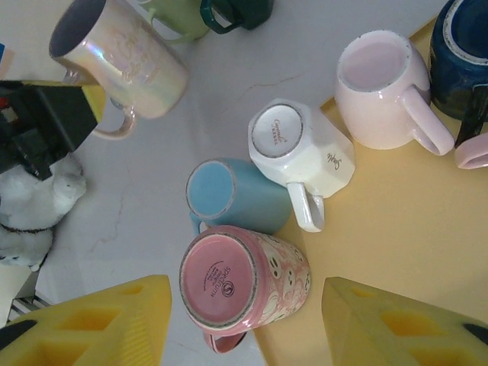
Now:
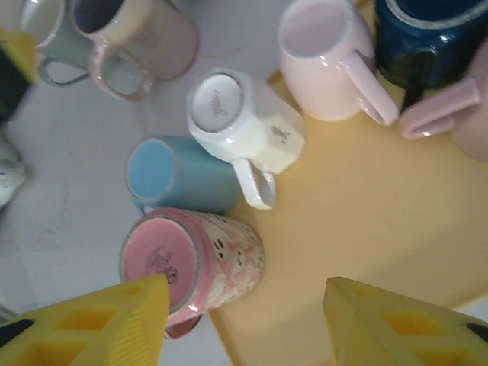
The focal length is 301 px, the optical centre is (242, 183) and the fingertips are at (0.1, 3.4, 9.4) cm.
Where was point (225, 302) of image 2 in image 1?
[274, 320]
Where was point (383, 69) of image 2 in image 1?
[437, 101]
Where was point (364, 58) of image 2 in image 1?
[420, 91]
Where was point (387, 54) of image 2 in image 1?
[443, 87]
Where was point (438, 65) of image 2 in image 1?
out of view
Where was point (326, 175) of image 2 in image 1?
[376, 201]
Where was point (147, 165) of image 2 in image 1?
[208, 185]
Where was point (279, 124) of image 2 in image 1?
[333, 151]
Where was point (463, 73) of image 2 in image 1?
out of view
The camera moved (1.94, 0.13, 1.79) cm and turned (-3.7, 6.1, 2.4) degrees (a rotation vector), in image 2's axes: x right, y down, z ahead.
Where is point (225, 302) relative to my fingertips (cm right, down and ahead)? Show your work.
In image 1: (274, 320)
Lens distortion: small
Without the rotation = (274, 320) rotated by (3.7, -6.1, -2.4) degrees = (247, 296)
Shift in x = 247 − 225 = 22 px
Pixels from centre = 247 − 242 = 5 px
Depth = (focal length × move right − pixels from centre × move ahead) / shift = (301 × 1.94 − 5 × 1.79) / 22 = (583.94 − 8.95) / 22 = 574.99 / 22 = 26.1 cm
Right of the camera = (x − centre x) × depth / focal length = (225 − 242) × 26.1 / 301 = -1.5 cm
Down from the camera = (y − centre y) × depth / focal length = (302 − 183) × 26.1 / 301 = 10.3 cm
Offset = (right, down, depth) − fingertips = (-1.5, 10.3, 26.1) − (0.1, 3.4, 9.4) = (-1.6, 6.9, 16.7) cm
Would closing now pinch that exact spot? no
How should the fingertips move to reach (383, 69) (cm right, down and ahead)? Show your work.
In image 1: (437, 101)
Lens distortion: small, but the point shifts too little to triangulate reliably
Estimated depth ≈ 26.6 cm
Right of the camera ≈ 12.6 cm
Down from the camera ≈ -10.2 cm
Offset = (right, down, depth) − fingertips = (12.6, -10.2, 26.6) − (0.1, 3.4, 9.4) = (12.5, -13.6, 17.2) cm
Would closing now pinch that exact spot? no
